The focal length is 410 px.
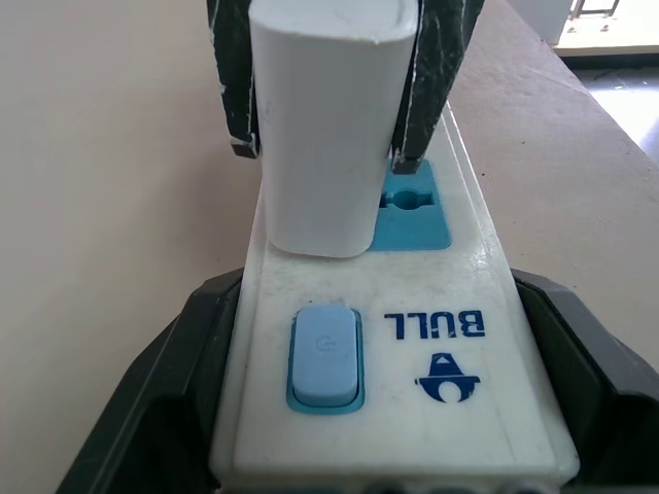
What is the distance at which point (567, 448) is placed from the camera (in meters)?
0.064

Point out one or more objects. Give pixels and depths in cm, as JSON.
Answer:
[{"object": "blue switch", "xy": [327, 355], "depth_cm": 7.3}]

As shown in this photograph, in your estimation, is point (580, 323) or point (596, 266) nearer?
point (580, 323)

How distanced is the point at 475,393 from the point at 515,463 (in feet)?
0.039

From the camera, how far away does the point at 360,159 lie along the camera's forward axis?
0.070 metres

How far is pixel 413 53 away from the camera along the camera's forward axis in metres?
0.062

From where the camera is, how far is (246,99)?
0.070 metres

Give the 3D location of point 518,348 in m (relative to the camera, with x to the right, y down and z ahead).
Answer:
(0.035, 0.019, 0.076)

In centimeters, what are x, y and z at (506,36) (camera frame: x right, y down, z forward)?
(10.7, -12.9, 24.5)

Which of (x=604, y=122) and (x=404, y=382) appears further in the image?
(x=604, y=122)

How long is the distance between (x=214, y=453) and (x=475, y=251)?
67 mm

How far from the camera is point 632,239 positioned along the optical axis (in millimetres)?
134

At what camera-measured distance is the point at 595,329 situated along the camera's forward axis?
0.231ft

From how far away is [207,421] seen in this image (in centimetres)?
6.6

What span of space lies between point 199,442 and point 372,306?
40mm

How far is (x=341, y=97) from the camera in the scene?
0.203ft

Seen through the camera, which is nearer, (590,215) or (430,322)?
(430,322)
